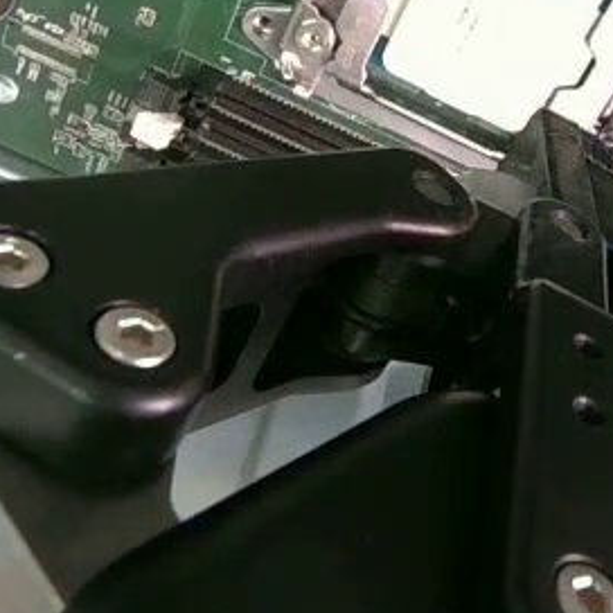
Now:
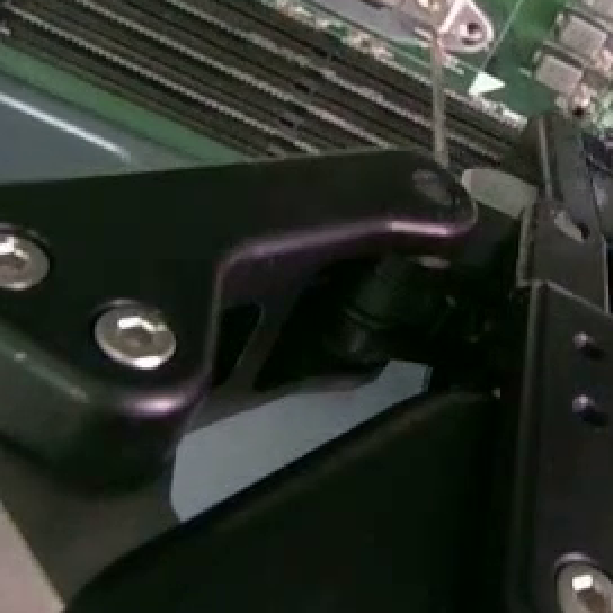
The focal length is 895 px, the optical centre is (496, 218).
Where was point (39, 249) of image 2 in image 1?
on the gripper
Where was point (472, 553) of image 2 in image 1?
on the gripper
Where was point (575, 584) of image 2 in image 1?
on the gripper
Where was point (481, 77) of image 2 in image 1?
hidden
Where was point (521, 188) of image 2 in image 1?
on the gripper
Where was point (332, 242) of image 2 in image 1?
on the gripper
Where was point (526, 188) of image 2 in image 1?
on the gripper
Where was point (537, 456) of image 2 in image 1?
on the gripper
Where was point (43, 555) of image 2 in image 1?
on the gripper
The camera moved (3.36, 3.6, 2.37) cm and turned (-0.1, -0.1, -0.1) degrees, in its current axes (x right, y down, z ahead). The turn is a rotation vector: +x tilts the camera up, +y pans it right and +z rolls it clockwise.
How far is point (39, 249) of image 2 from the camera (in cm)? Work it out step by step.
Match in image 1: it moves with the camera, so can't triangulate
Estimated depth ≈ 7.3 cm
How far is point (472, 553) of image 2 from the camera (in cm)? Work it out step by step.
Match in image 1: it moves with the camera, so can't triangulate
Estimated depth ≈ 7.1 cm
